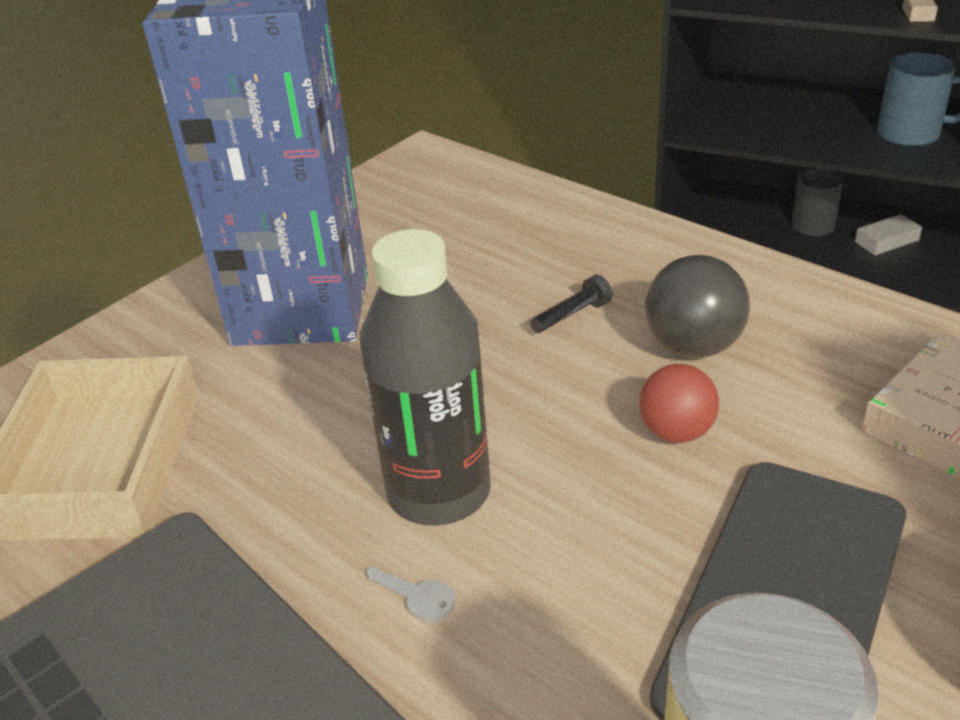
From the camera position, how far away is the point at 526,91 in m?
2.73

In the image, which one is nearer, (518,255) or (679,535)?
(679,535)

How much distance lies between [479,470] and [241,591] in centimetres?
12.0

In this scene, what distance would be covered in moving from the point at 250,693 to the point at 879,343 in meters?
0.38

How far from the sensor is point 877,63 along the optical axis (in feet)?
5.41

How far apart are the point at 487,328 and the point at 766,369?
161 mm

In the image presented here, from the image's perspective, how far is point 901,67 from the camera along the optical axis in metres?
1.53

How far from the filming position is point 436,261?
42.2cm

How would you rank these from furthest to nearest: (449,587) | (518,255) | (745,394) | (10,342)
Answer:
(10,342) → (518,255) → (745,394) → (449,587)

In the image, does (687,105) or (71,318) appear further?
(71,318)

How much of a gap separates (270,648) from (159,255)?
6.247 feet

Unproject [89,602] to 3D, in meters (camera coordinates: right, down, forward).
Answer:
(-0.172, 0.107, 0.457)

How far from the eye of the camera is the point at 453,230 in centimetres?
70.4

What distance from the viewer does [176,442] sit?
546mm

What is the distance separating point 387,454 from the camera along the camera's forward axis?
1.568ft

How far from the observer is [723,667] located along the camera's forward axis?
0.889ft

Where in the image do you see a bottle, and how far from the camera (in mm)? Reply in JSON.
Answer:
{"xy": [425, 384], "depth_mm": 441}

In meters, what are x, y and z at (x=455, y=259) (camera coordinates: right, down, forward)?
(-0.016, -0.065, 0.676)
